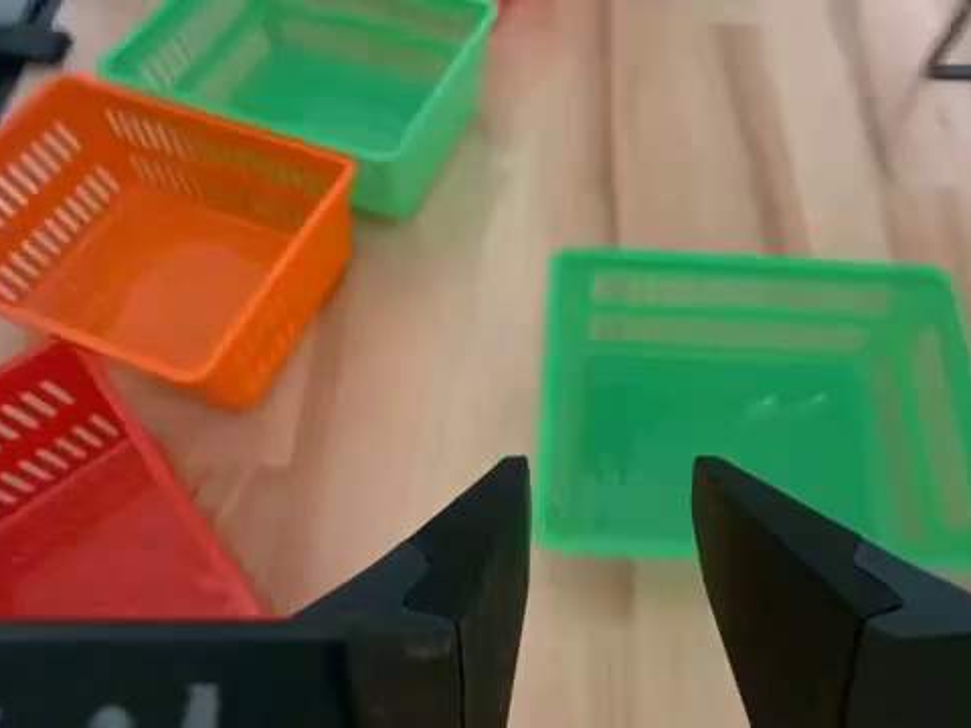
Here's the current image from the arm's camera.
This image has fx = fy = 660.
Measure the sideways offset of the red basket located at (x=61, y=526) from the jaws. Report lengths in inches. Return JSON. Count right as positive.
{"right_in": -7.9}
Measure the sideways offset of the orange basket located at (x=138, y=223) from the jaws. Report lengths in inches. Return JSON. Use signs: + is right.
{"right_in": -8.4}
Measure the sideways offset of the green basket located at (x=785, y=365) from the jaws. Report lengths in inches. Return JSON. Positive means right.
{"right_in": 3.4}
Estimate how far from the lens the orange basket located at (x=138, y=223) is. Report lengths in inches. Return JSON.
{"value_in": 12.3}
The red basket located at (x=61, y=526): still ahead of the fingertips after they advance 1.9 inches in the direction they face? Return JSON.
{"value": true}
